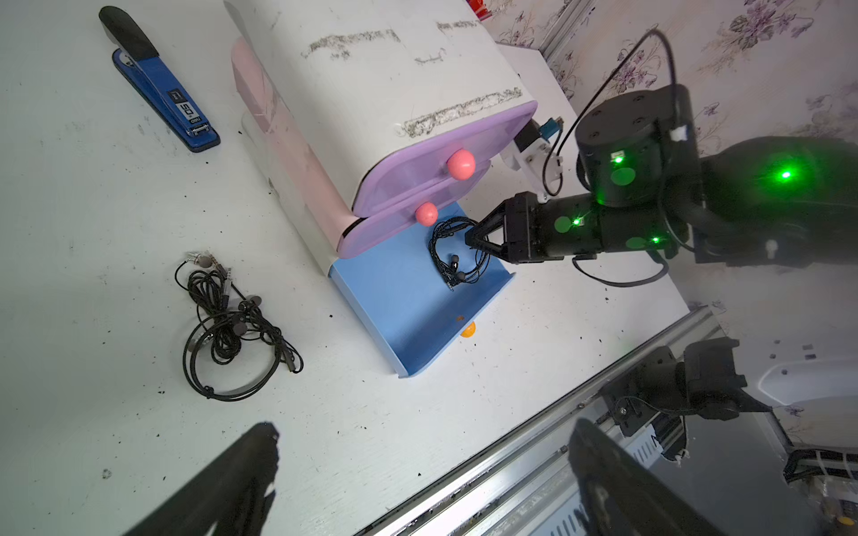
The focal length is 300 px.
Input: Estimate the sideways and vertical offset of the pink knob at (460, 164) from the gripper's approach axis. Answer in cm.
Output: Right: 2.9 cm, up: 4.7 cm
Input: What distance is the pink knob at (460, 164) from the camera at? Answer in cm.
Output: 23.7 cm
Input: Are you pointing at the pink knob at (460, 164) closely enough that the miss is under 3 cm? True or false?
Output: False
